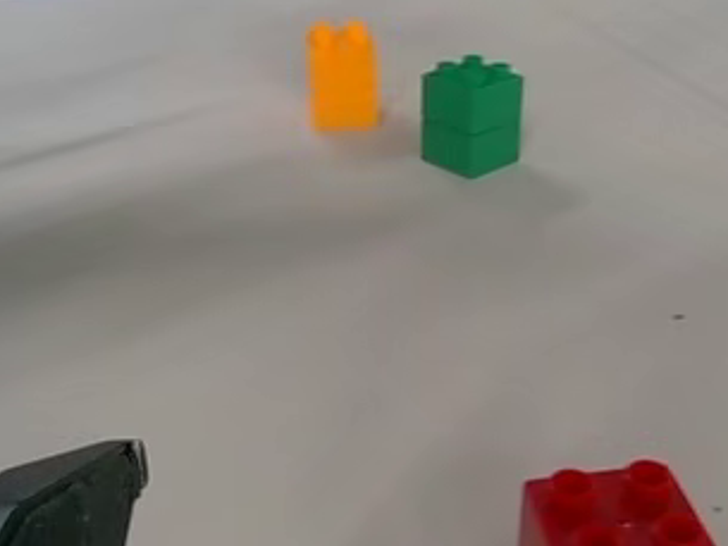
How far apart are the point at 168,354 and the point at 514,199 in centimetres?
16.0

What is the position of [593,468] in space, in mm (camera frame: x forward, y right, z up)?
(235, 59, -50)

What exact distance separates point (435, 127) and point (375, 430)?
0.19m

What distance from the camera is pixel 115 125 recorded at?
464 millimetres

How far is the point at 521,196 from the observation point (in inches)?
15.15

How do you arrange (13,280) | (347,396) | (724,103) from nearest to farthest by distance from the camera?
(347,396) → (13,280) → (724,103)

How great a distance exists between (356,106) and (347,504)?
25.9 cm

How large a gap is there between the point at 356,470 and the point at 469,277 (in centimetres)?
10.7

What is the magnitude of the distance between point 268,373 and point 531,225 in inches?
5.20

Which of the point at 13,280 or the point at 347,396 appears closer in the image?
the point at 347,396

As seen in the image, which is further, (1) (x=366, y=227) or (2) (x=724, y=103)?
(2) (x=724, y=103)

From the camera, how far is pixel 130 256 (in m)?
0.35

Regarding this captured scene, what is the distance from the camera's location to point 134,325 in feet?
1.01

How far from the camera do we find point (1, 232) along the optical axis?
1.220ft

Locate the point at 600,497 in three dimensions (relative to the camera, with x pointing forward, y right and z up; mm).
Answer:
(174, 45, -43)

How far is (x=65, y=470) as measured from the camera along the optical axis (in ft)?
0.28

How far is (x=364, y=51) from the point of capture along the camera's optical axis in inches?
17.55

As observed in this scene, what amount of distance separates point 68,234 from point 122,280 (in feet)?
0.15

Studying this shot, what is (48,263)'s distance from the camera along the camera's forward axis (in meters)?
0.35

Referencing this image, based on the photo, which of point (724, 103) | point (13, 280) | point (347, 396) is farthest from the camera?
point (724, 103)

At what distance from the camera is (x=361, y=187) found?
0.40 m

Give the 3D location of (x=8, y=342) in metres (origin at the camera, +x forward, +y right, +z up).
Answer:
(0.304, -0.112, -0.022)
